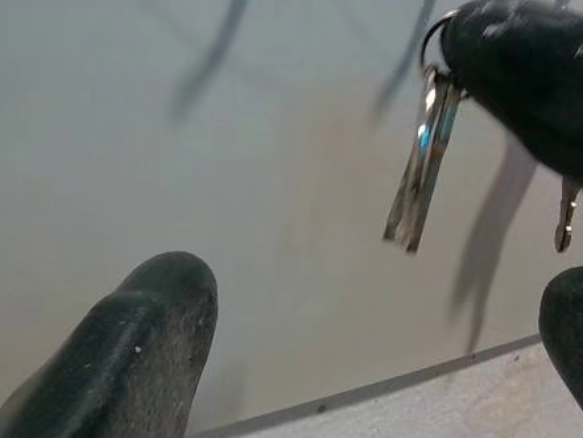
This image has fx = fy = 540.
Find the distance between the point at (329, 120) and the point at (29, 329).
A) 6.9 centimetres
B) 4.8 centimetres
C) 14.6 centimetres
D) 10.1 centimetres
D) 10.1 centimetres
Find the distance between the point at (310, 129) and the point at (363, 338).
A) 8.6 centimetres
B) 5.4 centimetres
A) 8.6 centimetres
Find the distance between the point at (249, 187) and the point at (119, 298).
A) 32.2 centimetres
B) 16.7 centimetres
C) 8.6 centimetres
C) 8.6 centimetres
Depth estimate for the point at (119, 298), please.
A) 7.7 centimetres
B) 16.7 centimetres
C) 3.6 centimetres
A) 7.7 centimetres
